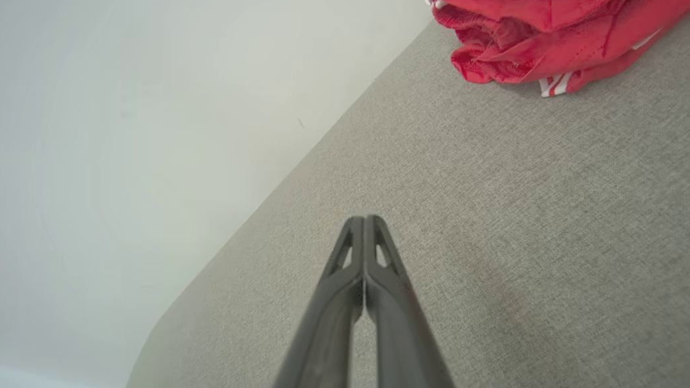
**Of the two, the spot at (x=16, y=324) and the spot at (x=167, y=97), which is closest to the camera?**
The spot at (x=167, y=97), it seems.

**Is the spot at (x=462, y=231) farther from the camera than the spot at (x=138, y=137), or is it the other way around?**
The more distant is the spot at (x=138, y=137).

**How far off is the spot at (x=221, y=113) from the spot at (x=16, y=324)?**
Somewhere around 33 inches.

**So how much further back is the spot at (x=380, y=111) than the spot at (x=492, y=181), then?**
7 inches behind.

**How far into the scene is the spot at (x=221, y=113), counting from the camera?**
It's 25 inches away.

